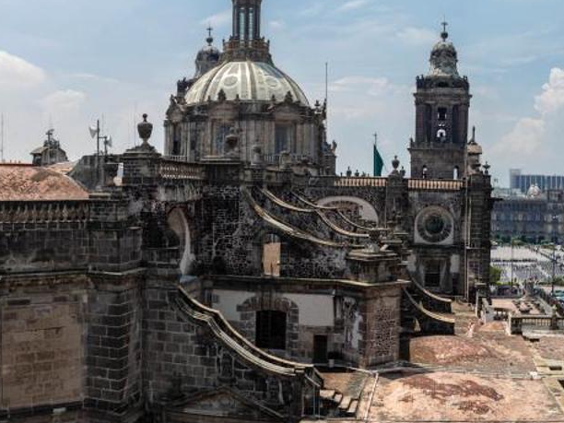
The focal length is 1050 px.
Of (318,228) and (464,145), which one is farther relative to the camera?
(464,145)

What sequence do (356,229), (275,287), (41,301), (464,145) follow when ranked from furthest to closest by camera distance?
(464,145) > (356,229) > (275,287) > (41,301)

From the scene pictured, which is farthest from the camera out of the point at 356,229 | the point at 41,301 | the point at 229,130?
the point at 229,130

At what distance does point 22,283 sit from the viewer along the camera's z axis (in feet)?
71.2

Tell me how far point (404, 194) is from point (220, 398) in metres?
28.5

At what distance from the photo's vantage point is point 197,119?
48.4 metres

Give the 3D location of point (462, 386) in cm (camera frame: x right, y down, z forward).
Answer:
(397, 389, 2302)

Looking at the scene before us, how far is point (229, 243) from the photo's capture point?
27.7 metres

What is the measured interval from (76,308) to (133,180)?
12.0ft

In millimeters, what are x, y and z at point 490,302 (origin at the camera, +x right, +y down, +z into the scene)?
(9825, 4335, 48994)

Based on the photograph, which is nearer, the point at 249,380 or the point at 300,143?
the point at 249,380

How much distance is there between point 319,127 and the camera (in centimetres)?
5014

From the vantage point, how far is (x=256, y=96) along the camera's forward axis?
4823cm

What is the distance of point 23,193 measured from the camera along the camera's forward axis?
77.4 ft

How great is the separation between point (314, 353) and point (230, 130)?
21887 mm

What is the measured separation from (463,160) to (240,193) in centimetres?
3536

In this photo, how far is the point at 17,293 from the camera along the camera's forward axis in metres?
21.8

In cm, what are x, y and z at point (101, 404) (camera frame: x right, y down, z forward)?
(-356, 392, 2249)

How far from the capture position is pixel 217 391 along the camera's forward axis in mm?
22614

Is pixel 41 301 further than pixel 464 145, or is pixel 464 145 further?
pixel 464 145

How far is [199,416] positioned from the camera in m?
22.9

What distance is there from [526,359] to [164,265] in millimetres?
9973

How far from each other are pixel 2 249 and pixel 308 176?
2642 cm
